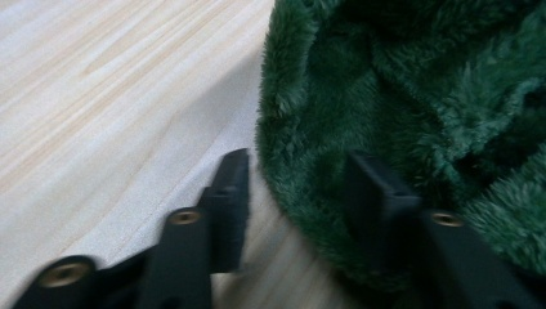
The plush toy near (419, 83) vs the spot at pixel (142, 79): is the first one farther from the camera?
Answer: No.
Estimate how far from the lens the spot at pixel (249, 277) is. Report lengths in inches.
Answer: 4.0 inches.
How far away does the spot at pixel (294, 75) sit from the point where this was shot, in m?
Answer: 0.082 meters.
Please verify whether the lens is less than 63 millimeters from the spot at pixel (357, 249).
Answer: No.
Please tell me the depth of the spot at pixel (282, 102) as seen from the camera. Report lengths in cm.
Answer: 8.3 centimeters.
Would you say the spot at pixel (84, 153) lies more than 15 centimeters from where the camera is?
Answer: No.
